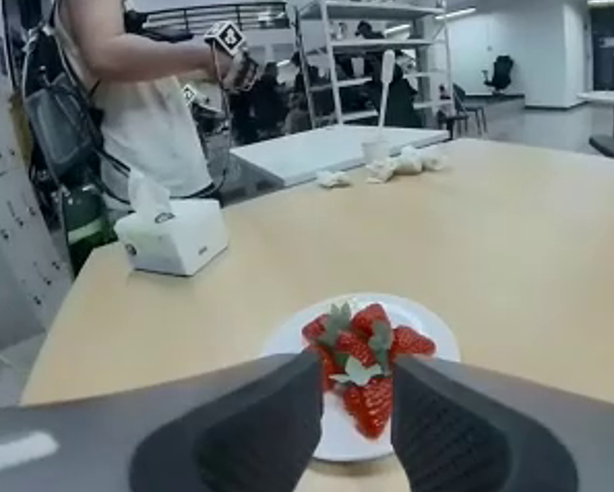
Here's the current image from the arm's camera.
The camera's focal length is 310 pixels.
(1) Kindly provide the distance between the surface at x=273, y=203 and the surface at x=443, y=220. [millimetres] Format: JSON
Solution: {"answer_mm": 331}
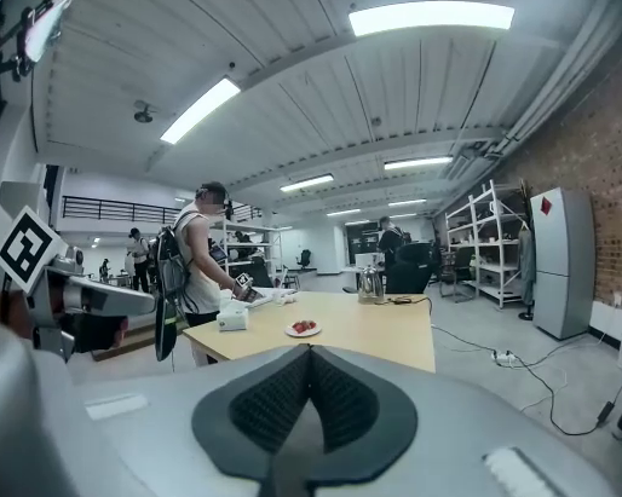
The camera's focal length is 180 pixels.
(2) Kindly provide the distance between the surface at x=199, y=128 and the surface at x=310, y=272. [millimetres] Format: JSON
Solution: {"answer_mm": 4413}
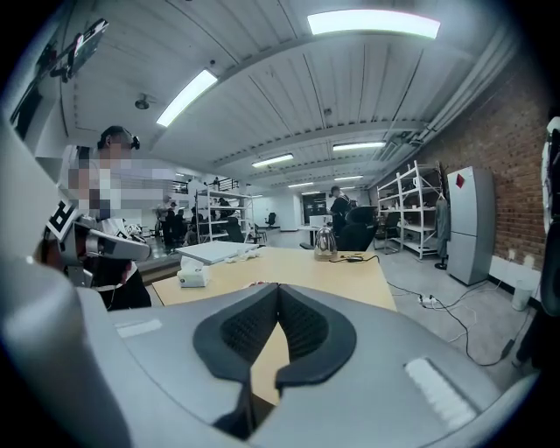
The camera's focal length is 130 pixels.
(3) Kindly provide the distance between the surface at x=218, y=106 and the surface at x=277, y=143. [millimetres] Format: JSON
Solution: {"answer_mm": 1533}
